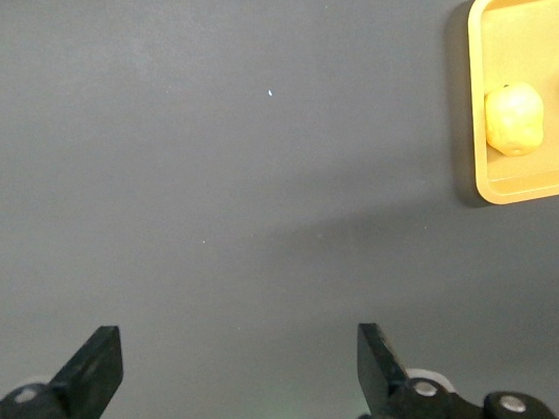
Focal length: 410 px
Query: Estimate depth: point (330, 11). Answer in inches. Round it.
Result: About 19 in
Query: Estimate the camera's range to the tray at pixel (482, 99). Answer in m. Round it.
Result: About 0.49 m
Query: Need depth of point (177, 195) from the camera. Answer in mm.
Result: About 542 mm
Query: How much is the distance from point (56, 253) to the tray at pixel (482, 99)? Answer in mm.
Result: About 598 mm
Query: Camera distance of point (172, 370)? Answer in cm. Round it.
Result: About 62 cm
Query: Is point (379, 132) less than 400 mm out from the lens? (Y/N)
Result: N
